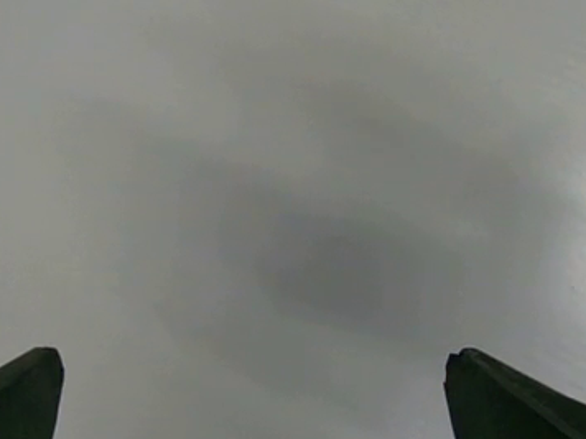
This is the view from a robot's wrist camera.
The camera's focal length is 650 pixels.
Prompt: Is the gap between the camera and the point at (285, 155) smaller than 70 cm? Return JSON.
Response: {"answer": true}

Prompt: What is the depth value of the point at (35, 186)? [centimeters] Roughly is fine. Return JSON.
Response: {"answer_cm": 36}

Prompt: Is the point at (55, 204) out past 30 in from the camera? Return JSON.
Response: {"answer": false}

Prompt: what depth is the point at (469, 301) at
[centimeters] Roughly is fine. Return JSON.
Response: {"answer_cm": 29}

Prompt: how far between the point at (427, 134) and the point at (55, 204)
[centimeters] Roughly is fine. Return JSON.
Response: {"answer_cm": 20}

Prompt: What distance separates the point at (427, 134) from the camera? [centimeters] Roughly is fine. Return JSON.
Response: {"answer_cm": 29}

